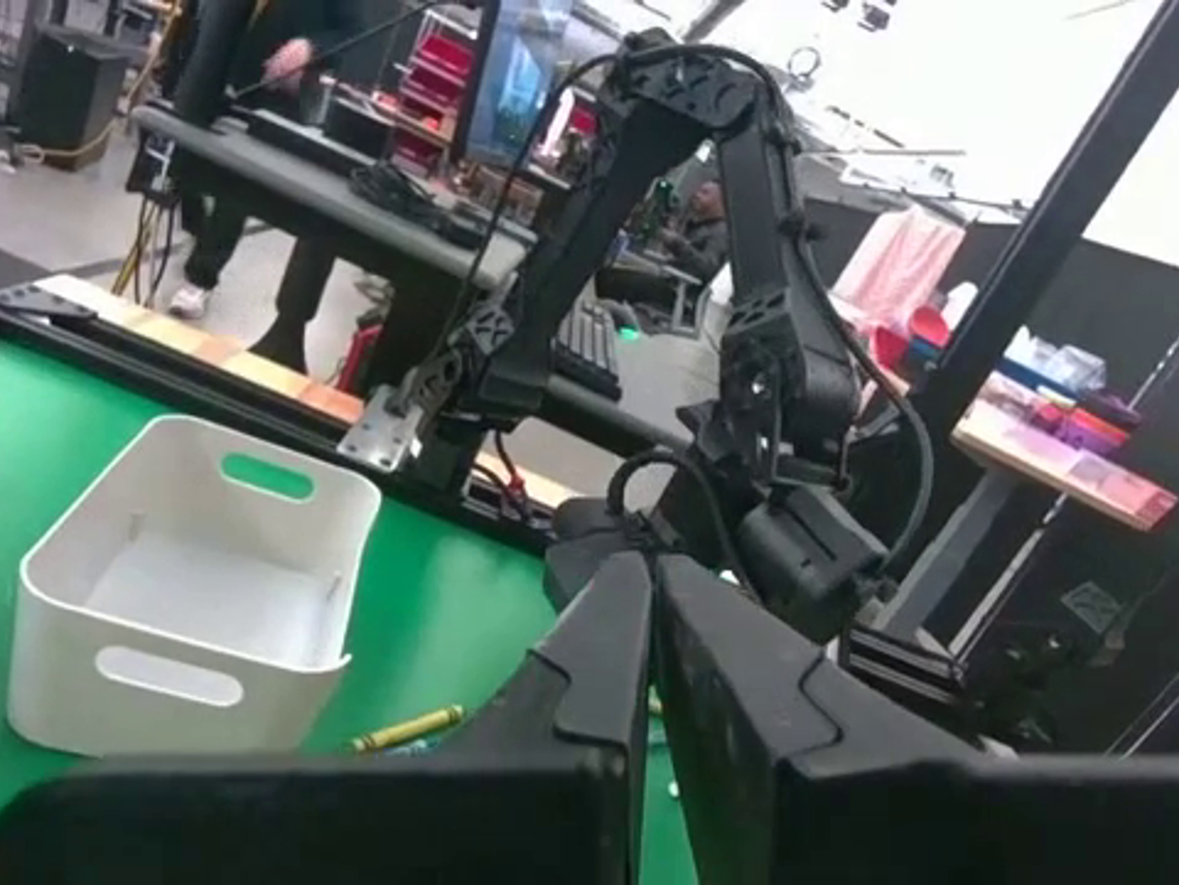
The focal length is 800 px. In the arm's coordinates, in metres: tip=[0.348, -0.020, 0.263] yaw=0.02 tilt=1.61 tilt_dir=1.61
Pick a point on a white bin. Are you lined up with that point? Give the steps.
White bin: at (190, 574)
Where the gripper would land if lowered straight down: below the picture
Offset right in the picture ≈ -0.151 m
Offset up in the picture ≈ 0.328 m
Picture right, in the arm's axes = (cos(yaw), sin(yaw)) = (cos(0.02), sin(0.02)) = (1.000, 0.020)
Picture up, in the arm's axes = (-sin(yaw), cos(yaw)) = (-0.020, 1.000)
Move = offset right · picture right + offset up · picture up = -0.151 · (1.000, 0.020) + 0.328 · (-0.020, 1.000) = (-0.158, 0.325) m
New position = tip + move = (0.348, -0.020) + (-0.158, 0.325) = (0.190, 0.305) m
Distance to move = √((-0.158)² + 0.325²) = 0.361 m
Lined up (within 0.02 m)? 0.361 ≥ 0.02, so no
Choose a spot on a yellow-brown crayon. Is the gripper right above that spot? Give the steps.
Yellow-brown crayon: at (404, 733)
Where the gripper would land if lowered straight down: below the picture
Offset right in the picture ≈ 0.000 m
Offset up in the picture ≈ 0.268 m
Picture right, in the arm's axes = (cos(yaw), sin(yaw)) = (cos(0.02), sin(0.02)) = (1.000, 0.020)
Picture up, in the arm's axes = (-sin(yaw), cos(yaw)) = (-0.020, 1.000)
Move = offset right · picture right + offset up · picture up = 0.000 · (1.000, 0.020) + 0.268 · (-0.020, 1.000) = (-0.005, 0.268) m
New position = tip + move = (0.348, -0.020) + (-0.005, 0.268) = (0.343, 0.248) m
Distance to move = √((-0.005)² + 0.268²) = 0.268 m
Lined up (within 0.02 m)? 0.268 ≥ 0.02, so no
